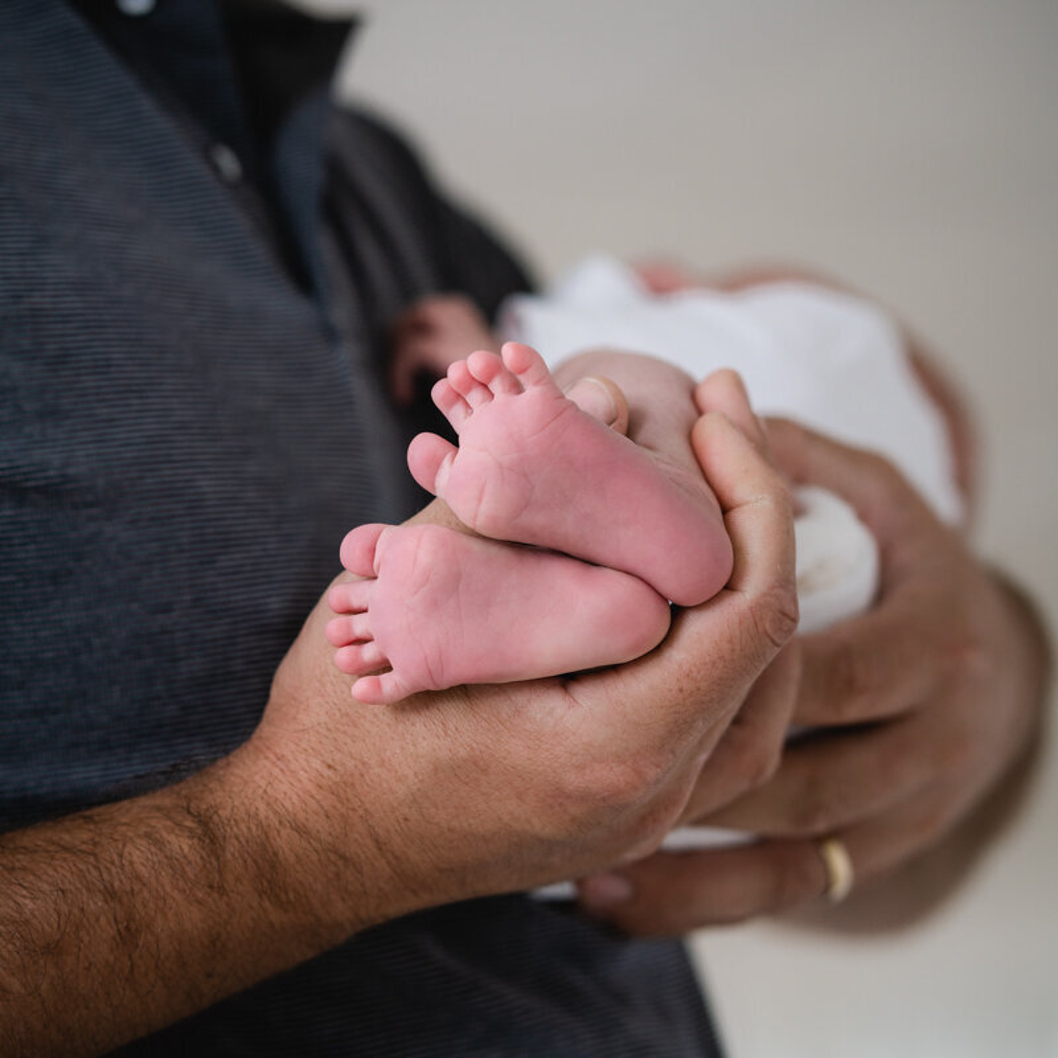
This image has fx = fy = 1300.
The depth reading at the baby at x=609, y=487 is 0.350 meters.
